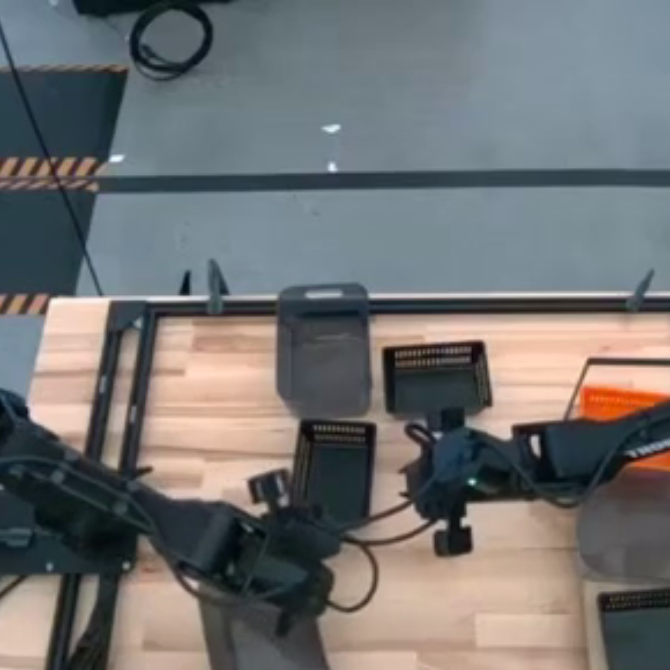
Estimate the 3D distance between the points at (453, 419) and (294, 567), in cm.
27.5
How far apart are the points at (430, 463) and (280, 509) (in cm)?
19.7
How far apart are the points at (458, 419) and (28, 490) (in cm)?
49.1
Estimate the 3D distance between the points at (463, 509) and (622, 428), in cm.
24.8
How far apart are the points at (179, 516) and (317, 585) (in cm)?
15.8
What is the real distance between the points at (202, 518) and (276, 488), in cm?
16.3
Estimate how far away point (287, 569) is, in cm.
74.0
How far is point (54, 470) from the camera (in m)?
0.663
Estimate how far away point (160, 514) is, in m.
0.706
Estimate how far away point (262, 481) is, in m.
0.885
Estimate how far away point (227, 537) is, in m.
0.729
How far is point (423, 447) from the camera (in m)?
0.901
